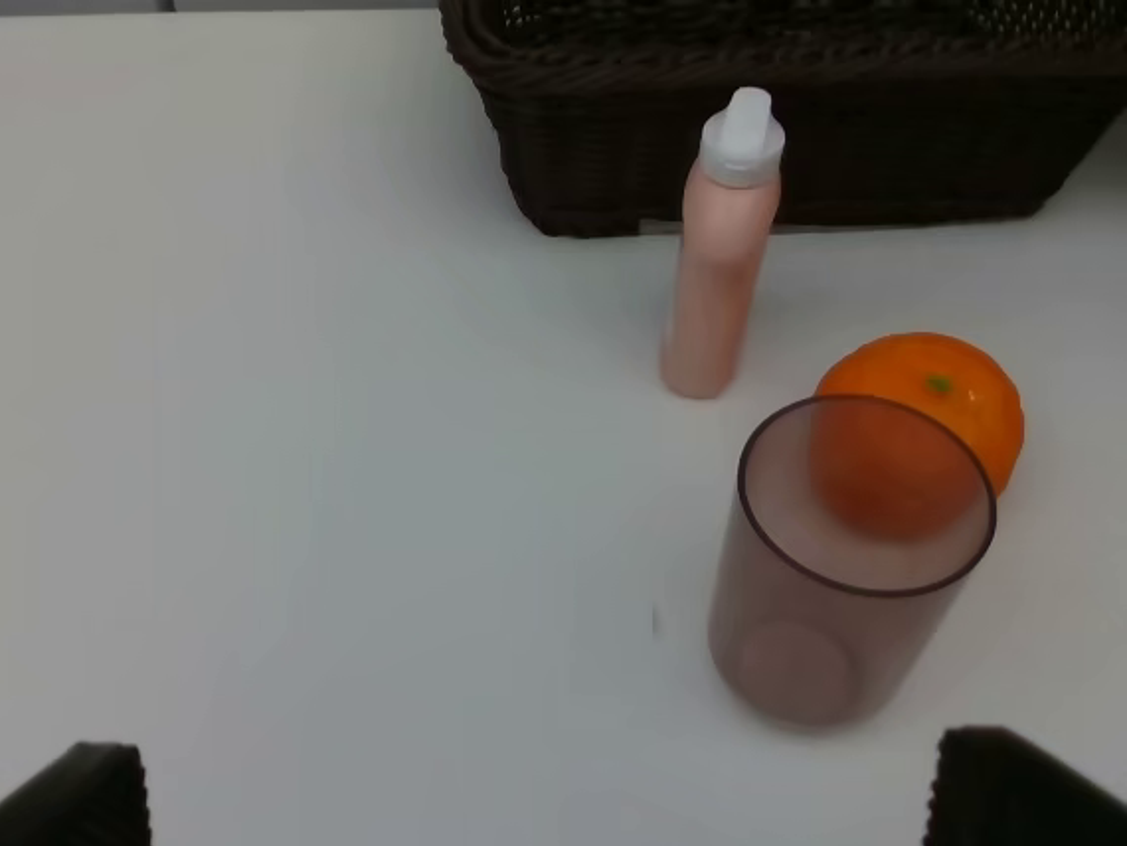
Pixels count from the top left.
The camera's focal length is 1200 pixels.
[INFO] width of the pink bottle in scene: 1.1 inches
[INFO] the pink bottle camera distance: 16.2 inches
